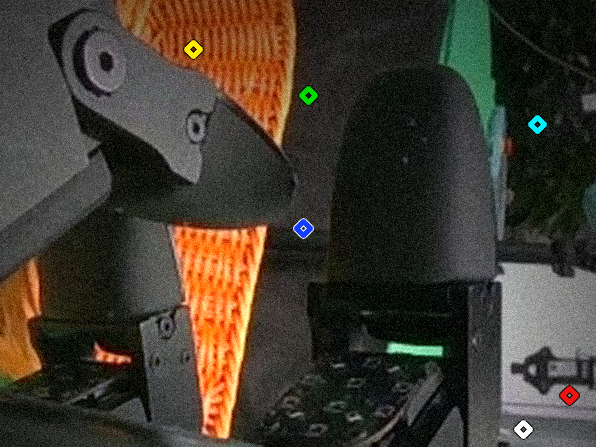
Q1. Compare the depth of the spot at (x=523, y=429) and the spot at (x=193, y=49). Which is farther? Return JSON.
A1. {"answer": "spot at (x=523, y=429)"}

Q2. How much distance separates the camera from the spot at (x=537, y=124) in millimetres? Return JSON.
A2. {"answer_mm": 4039}

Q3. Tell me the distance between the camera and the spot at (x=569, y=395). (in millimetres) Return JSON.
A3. {"answer_mm": 1679}

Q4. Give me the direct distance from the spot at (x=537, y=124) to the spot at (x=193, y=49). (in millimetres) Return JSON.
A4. {"answer_mm": 3719}

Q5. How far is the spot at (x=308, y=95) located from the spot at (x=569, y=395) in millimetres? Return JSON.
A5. {"answer_mm": 920}

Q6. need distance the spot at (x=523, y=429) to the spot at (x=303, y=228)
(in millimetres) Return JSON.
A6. {"answer_mm": 880}

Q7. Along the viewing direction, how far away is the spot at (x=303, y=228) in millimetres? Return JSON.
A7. {"answer_mm": 1005}

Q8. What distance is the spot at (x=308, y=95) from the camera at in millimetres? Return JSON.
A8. {"answer_mm": 1091}

